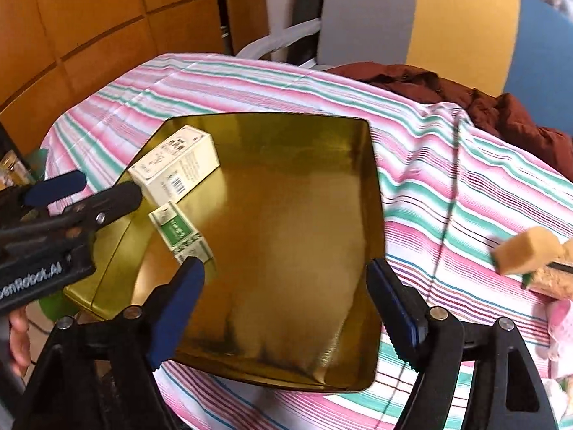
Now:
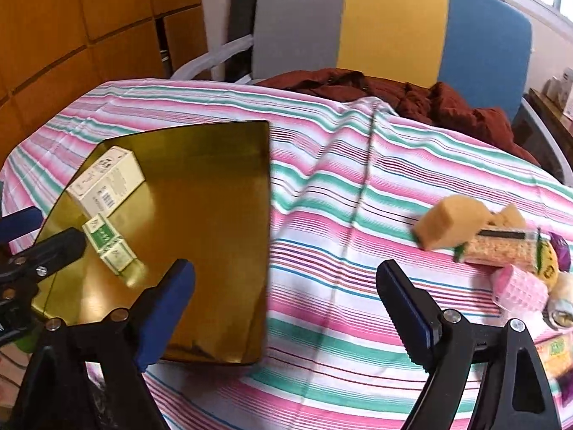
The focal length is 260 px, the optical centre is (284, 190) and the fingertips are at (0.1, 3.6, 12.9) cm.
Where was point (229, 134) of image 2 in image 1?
[321, 127]
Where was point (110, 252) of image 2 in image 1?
[186, 251]
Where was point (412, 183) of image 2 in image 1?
[493, 203]
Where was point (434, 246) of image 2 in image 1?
[510, 272]
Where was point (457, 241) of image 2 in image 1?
[529, 269]
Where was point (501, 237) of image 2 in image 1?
[563, 271]
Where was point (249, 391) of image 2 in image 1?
[332, 407]
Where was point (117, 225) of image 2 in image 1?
[188, 215]
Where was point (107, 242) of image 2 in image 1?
[182, 239]
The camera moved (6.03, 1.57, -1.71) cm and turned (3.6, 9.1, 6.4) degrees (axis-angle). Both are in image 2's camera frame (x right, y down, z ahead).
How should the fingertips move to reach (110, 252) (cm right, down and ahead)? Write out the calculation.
In image 1: (186, 251)
Lens distortion: too large to triangulate
Estimated depth ≈ 20.5 cm
Right of the camera ≈ -16.9 cm
Down from the camera ≈ 6.0 cm
From the fingertips = (right, down, depth) - fingertips = (-16.9, 6.0, 20.5) - (0.1, 3.6, 12.9) = (-17.0, 2.4, 7.6) cm
Between the fingers? no
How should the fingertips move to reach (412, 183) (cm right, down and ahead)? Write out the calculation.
In image 1: (493, 203)
Lens distortion: too large to triangulate
Estimated depth ≈ 31.5 cm
Right of the camera ≈ 17.1 cm
Down from the camera ≈ -0.9 cm
From the fingertips = (right, down, depth) - fingertips = (17.1, -0.9, 31.5) - (0.1, 3.6, 12.9) = (17.0, -4.5, 18.6) cm
Between the fingers? no
